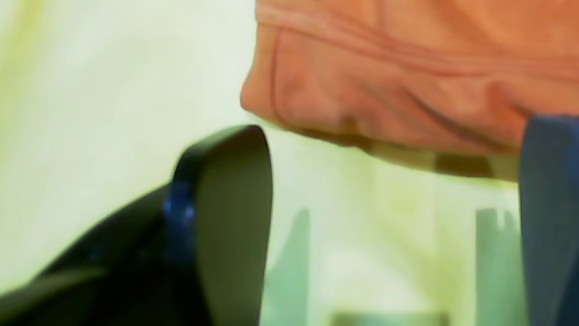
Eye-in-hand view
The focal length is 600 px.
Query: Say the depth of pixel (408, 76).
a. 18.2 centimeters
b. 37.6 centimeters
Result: a.
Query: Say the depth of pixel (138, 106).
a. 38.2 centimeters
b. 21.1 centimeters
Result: b.
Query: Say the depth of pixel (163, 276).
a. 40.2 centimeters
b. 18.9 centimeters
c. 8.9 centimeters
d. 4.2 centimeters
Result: c.
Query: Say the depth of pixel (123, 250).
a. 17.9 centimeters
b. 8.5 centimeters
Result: b.
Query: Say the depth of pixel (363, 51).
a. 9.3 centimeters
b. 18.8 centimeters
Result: b.
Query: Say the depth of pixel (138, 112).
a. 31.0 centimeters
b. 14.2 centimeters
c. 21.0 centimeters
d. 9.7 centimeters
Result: c.
